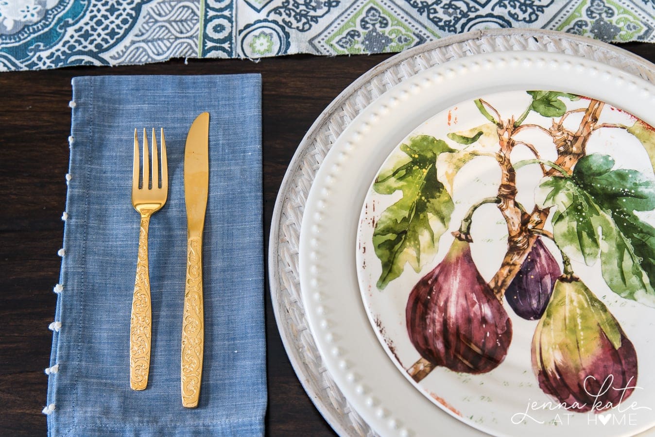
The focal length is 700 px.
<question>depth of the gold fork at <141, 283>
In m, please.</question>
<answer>~0.503m</answer>
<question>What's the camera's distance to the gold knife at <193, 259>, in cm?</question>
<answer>~51.1cm</answer>
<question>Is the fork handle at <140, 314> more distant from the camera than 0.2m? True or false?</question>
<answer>true</answer>
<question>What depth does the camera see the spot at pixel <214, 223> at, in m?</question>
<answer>~0.529m</answer>
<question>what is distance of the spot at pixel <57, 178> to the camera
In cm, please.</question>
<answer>~55.2cm</answer>
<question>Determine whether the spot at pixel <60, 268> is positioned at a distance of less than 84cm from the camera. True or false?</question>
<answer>true</answer>
